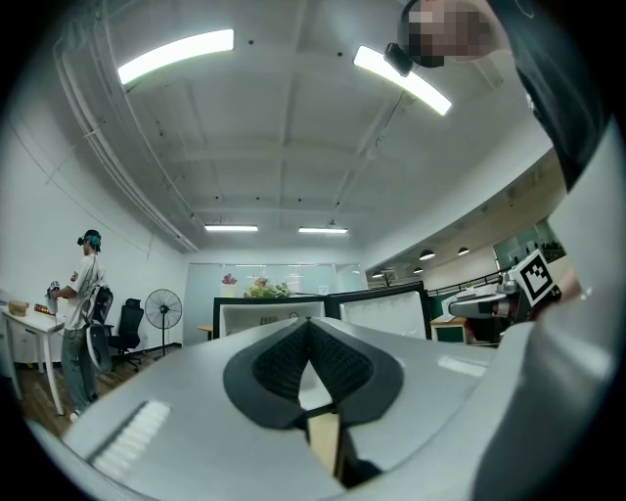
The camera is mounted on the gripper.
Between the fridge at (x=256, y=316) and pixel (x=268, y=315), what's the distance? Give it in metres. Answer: Approximately 0.06 m.
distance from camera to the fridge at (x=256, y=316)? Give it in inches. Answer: Approximately 25 in.
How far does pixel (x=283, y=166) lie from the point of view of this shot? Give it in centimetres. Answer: Approximately 292 cm.
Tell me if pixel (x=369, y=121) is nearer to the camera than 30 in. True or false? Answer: False.
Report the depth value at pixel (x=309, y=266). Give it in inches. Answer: Approximately 196 in.
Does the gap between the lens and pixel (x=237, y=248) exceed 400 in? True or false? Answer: False.
